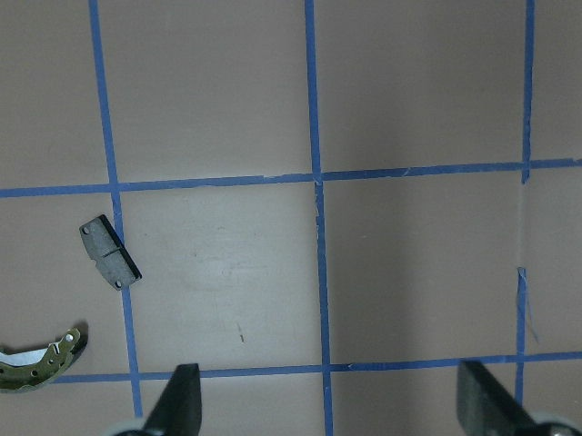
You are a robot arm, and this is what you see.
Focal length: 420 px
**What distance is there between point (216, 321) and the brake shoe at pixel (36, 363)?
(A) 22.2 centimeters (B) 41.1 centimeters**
A

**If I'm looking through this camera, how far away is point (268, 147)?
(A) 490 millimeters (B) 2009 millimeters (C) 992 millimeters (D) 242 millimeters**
A

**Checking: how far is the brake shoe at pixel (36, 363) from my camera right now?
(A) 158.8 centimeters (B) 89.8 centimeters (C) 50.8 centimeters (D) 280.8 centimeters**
C

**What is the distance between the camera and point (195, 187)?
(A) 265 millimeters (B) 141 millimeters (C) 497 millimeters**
C

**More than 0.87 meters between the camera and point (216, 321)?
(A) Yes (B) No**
B

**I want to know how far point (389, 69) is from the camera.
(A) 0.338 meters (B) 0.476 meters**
B

